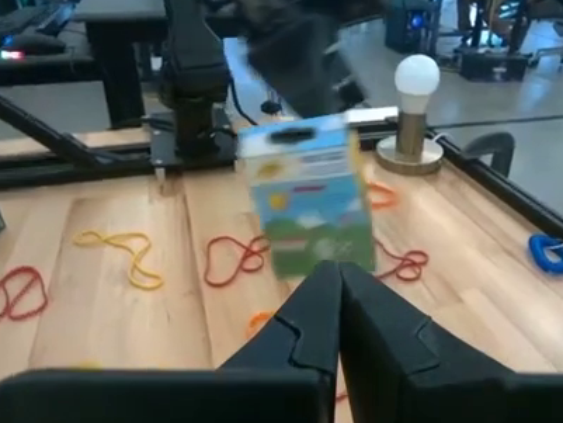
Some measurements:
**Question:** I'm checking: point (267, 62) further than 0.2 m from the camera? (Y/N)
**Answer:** Y.

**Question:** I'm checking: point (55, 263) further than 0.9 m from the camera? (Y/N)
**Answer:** N.

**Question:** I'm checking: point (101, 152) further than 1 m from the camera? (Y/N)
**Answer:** N.

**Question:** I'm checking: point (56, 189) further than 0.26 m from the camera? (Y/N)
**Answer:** Y.

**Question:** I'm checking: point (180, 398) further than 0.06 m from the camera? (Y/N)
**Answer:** N.

